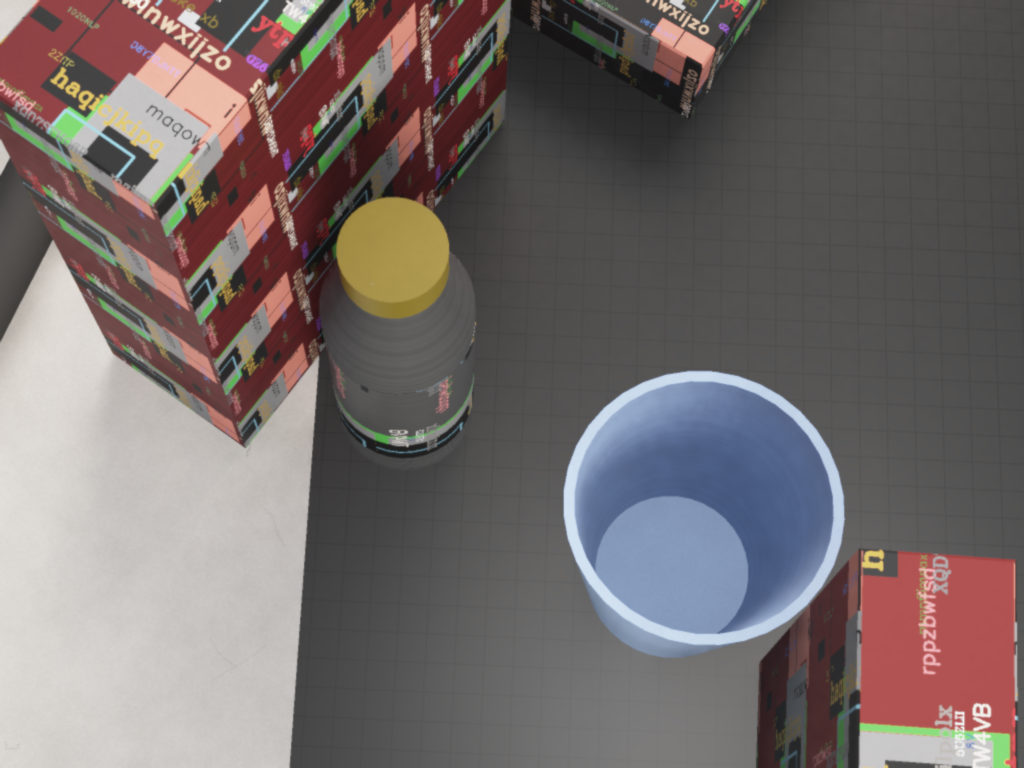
spatial distance point (642,177) to point (347,86) (inches) = 7.4
depth at point (347,86) (inches) = 21.0
the cup at (701,513) distance to camera (inches) = 26.0
camera-to-bottle at (399,335) distance (inches) = 21.8
depth at point (764,437) (inches) = 23.6
